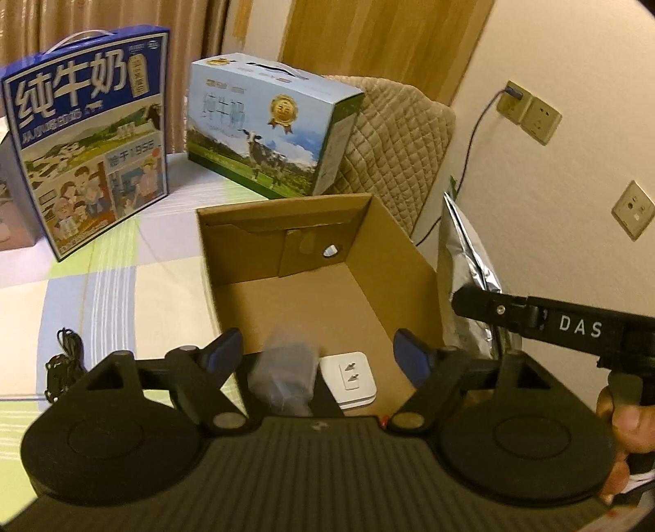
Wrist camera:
The camera is separated from the point at x=156, y=39 by 26.4cm.
Of the white socket panel at x=351, y=378 and the point at x=416, y=199, the more distant from the viewpoint is the point at x=416, y=199.
The distance separating the white socket panel at x=351, y=378 and the open cardboard box at x=409, y=254 is roughly 14.6cm.
The camera is separated from the open cardboard box at x=409, y=254 by 32.4cm.
Measured in 3D, the distance from the point at x=428, y=288 to the point at x=561, y=122 is 54.4cm.
